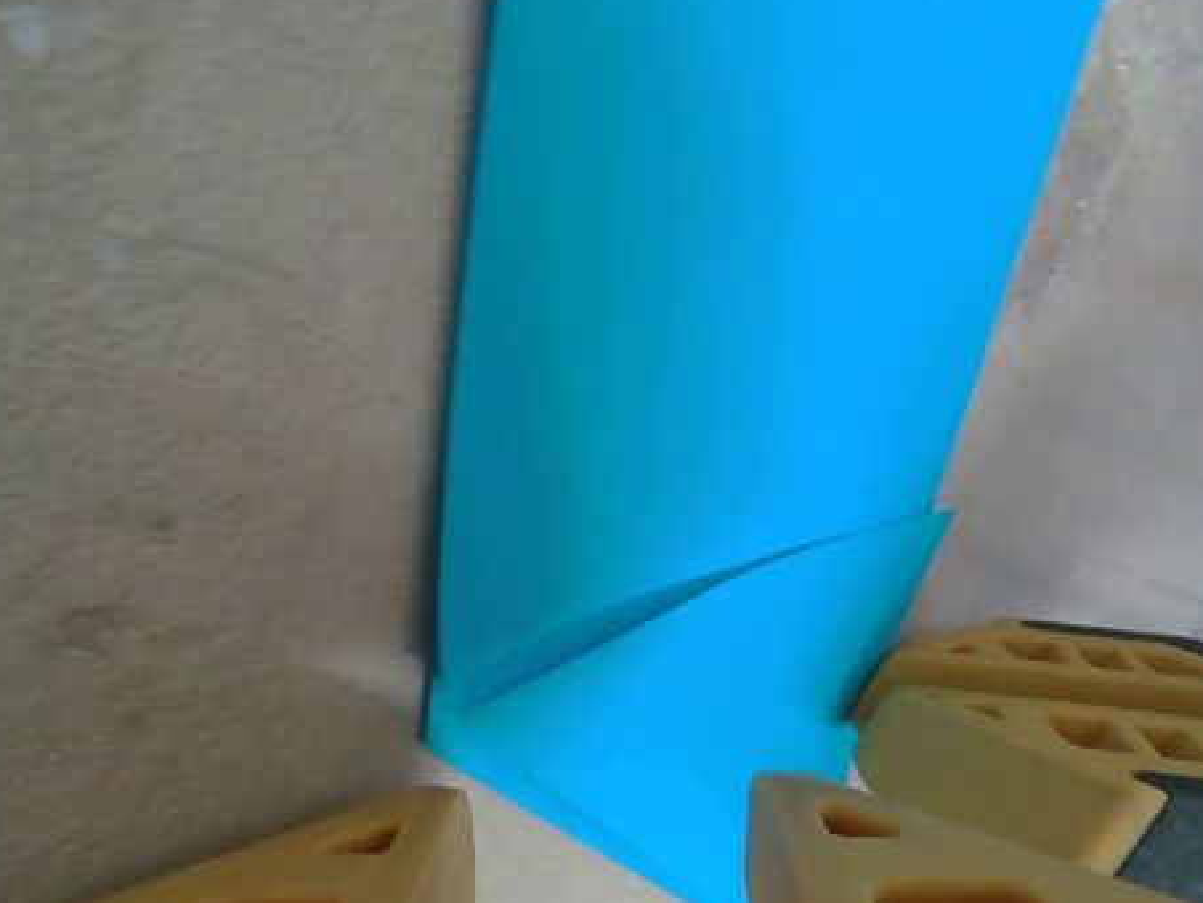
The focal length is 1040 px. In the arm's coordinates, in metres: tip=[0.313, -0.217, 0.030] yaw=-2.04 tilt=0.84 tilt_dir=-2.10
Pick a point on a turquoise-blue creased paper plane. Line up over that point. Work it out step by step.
Turquoise-blue creased paper plane: pixel (790, 41)
Where the gripper would land: (503, 752)
Offset right in the picture ≈ 0.038 m
Offset up in the picture ≈ 0.062 m
Picture right, in the arm's axes = (cos(yaw), sin(yaw)) = (cos(-2.04), sin(-2.04)) = (-0.452, -0.892)
Picture up, in the arm's axes = (-sin(yaw), cos(yaw)) = (0.892, -0.452)
Move = offset right × picture right + offset up × picture up = 0.038 × (-0.452, -0.892) + 0.062 × (0.892, -0.452) = (0.038, -0.062) m
Target = tip + move = (0.313, -0.217) + (0.038, -0.062) = (0.351, -0.279) m
Length of the move = √(0.038² + (-0.062)²) = 0.073 m
Lined up to begin with (within 0.02 m)? 0.073 ≥ 0.02, so no
